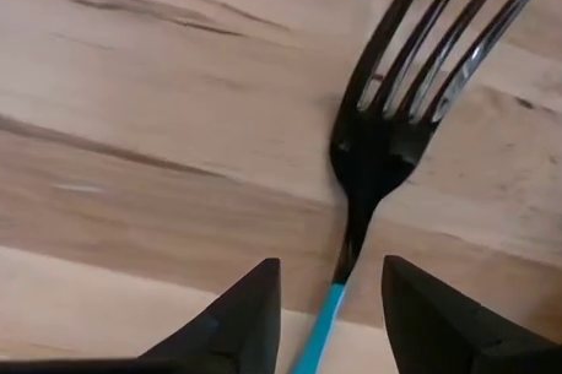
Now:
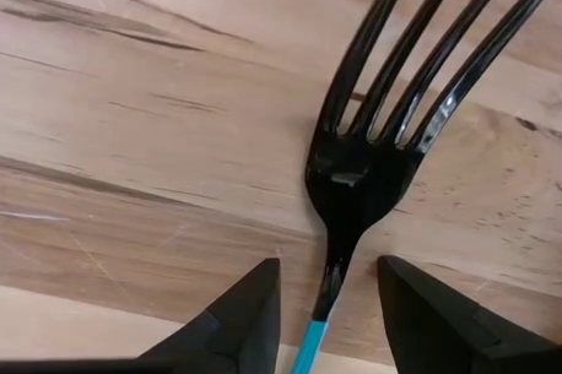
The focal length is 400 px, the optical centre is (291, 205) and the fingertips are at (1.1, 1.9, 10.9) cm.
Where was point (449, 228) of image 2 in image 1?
[455, 199]
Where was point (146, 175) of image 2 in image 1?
[183, 149]
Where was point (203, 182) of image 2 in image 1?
[234, 154]
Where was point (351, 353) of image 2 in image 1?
[366, 322]
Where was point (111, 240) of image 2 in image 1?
[146, 211]
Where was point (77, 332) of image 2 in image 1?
[108, 302]
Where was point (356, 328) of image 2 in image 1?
[372, 297]
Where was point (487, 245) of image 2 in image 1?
[489, 216]
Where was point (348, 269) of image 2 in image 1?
[365, 238]
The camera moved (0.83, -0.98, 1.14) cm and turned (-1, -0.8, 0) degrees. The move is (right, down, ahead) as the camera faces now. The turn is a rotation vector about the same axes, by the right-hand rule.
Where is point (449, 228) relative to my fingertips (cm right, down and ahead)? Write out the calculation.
Match in image 1: (455, 199)
Lens distortion: small
With the camera's turn undone = (455, 199) rotated by (1, 0.8, 0) degrees = (462, 192)
Disparity in y = 192 - 228 = -36 px
Pixels from centre = 192 - 205 = -13 px
Depth = (focal length · move down - pixels from centre · move ahead) / disparity = (400 · (-0.98) - (-13) · 1.14) / (-36) = (-392 - (-14.82)) / (-36) = -377.18 / (-36) = 10.5 cm
Right of the camera = (x - centre x) · depth / focal length = (449 - 291) · 10.5 / 400 = 4.1 cm
Down from the camera = (y - centre y) · depth / focal length = (228 - 205) · 10.5 / 400 = 0.6 cm
Offset = (right, down, depth) - fingertips = (4.1, 0.6, 10.5) - (1.1, 1.9, 10.9) = (3.0, -1.3, -0.4) cm
Between the fingers? maybe
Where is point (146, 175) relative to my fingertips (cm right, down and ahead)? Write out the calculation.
Match in image 1: (183, 149)
Lens distortion: small
With the camera's turn undone = (183, 149) rotated by (1, 0.8, 0) degrees = (189, 142)
Disparity in x = 189 - 146 = 43 px
Pixels from centre = 189 - 291 = -102 px
Depth = (focal length · move right - pixels from centre · move ahead) / disparity = (400 · 0.83 - (-102) · 1.14) / 43 = (332 - (-116.28)) / 43 = 448.28 / 43 = 10.4 cm
Right of the camera = (x - centre x) · depth / focal length = (146 - 291) · 10.4 / 400 = -3.8 cm
Down from the camera = (y - centre y) · depth / focal length = (175 - 205) · 10.4 / 400 = -0.8 cm
Offset = (right, down, depth) - fingertips = (-3.8, -0.8, 10.4) - (1.1, 1.9, 10.9) = (-4.9, -2.7, -0.5) cm
Between the fingers? no
